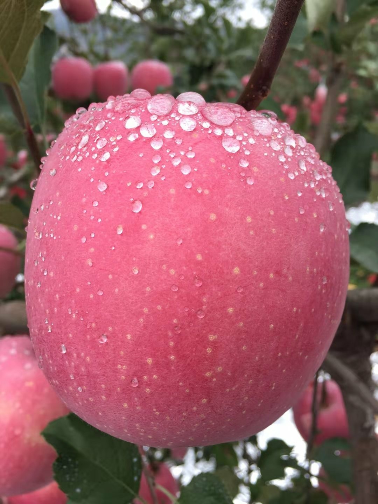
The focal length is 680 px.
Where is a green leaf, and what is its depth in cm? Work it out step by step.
Location: (39, 75)
Opposite edges: (32, 124), (46, 26)
Size in pixels = √((46 − 32)² + (124 − 26)²) = 99 px
Real size ≈ 3.7 cm
Depth = focal length × real size ÷ size in pixels = 680 × 3.7 ÷ 99 = 25.4 cm
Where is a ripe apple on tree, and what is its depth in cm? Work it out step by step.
Location: (184, 268)
Opposite edges: (181, 445), (189, 92)
Size in pixels = √((189 − 181)² + (445 − 92)²) = 353 px
Real size ≈ 9.3 cm
Depth = focal length × real size ÷ size in pixels = 680 × 9.3 ÷ 353 = 17.9 cm
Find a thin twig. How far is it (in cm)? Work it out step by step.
Location: (313, 419)
Opposite edges: (309, 468), (318, 369)
Size in pixels = √((318 − 309)² + (468 − 369)²) = 99 px
Real size ≈ 4.8 cm
Depth = focal length × real size ÷ size in pixels = 680 × 4.8 ÷ 99 = 33.0 cm
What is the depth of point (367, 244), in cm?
25.8
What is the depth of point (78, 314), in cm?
17.8
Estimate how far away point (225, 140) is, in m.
0.183
